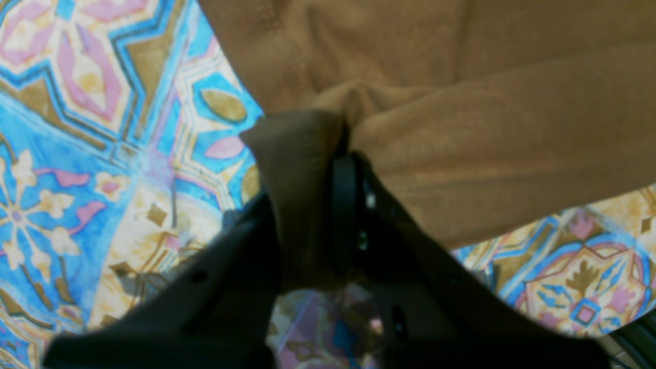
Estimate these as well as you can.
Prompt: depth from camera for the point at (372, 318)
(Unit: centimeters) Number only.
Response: 13.5

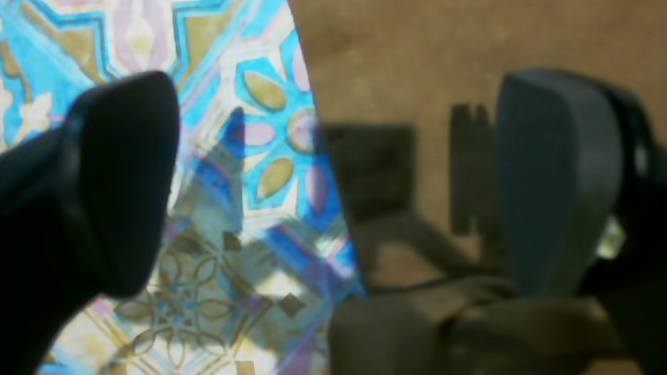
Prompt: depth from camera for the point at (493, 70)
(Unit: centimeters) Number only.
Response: 17.7

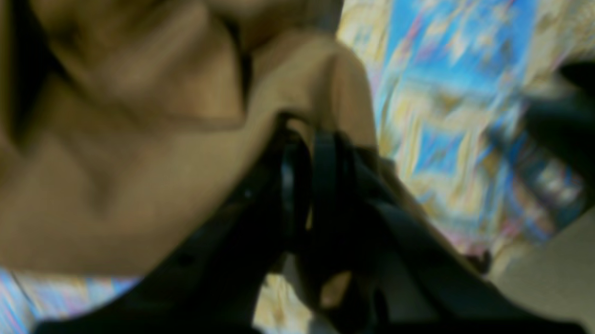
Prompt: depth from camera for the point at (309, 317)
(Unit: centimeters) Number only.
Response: 19.9

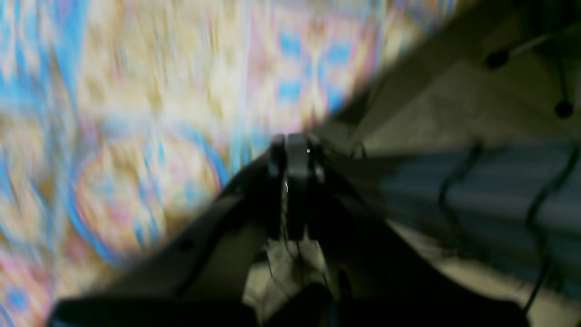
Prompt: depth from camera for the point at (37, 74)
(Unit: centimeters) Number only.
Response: 13.2

